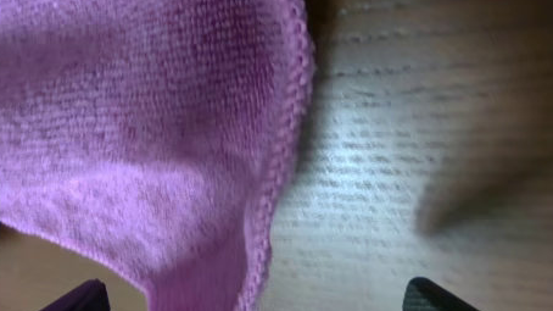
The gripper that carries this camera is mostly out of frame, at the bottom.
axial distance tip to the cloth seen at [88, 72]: 2.2 cm
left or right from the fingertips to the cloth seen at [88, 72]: left
